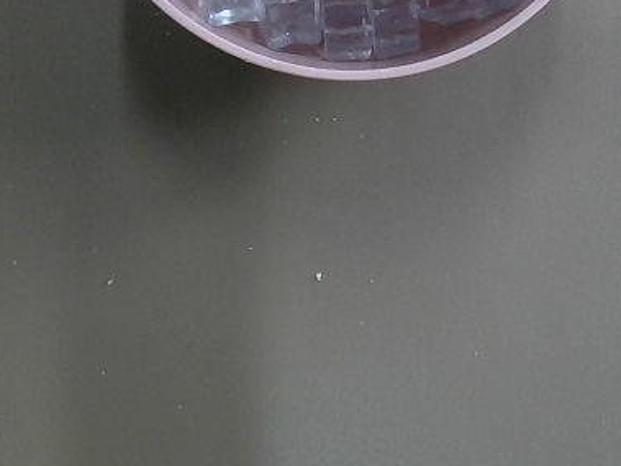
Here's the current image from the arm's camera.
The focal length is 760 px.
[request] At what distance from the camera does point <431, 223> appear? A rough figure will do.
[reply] approximately 363 mm
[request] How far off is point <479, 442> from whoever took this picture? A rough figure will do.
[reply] approximately 367 mm
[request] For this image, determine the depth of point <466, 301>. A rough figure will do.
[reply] approximately 364 mm
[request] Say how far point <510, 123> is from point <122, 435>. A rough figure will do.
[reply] approximately 239 mm
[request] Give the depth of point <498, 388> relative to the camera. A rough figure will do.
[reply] approximately 365 mm
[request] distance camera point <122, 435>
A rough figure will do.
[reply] approximately 376 mm
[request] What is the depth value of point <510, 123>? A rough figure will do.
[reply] approximately 358 mm
